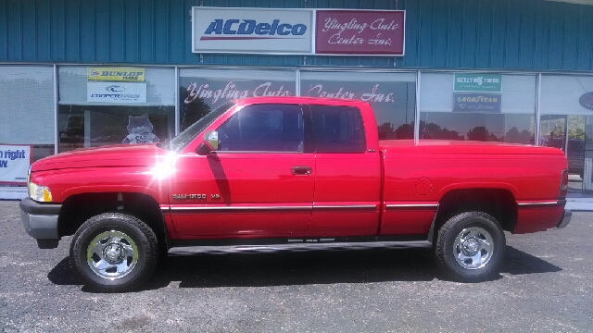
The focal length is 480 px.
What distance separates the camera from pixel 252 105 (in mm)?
4863

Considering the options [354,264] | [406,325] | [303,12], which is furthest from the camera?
[303,12]

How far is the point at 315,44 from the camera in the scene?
9.97 metres

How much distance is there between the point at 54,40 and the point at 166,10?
232cm

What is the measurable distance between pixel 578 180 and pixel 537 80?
2460mm

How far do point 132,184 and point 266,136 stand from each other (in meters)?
1.35

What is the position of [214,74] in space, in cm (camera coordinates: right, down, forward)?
(-170, -191, 1002)

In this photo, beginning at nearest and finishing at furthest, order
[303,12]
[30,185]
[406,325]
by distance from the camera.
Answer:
[406,325] → [30,185] → [303,12]

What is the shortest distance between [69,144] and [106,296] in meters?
6.45

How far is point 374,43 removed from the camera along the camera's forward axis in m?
10.0

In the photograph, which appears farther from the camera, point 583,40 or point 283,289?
point 583,40

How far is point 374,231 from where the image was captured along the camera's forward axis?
5008 mm

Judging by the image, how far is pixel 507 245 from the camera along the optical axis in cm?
679

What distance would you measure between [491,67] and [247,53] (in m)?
5.11

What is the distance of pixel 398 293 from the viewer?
470 centimetres

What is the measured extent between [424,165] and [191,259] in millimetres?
2995

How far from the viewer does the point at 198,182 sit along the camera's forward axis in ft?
15.0

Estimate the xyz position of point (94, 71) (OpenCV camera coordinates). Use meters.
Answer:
(-4.12, -1.93, 9.86)

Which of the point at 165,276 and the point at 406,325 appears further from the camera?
the point at 165,276

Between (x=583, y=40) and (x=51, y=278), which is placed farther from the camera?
(x=583, y=40)

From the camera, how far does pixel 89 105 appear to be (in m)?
9.97

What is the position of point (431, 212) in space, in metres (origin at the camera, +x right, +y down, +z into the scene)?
(1.39, 0.47, 4.99)

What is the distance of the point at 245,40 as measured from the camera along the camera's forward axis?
991 cm
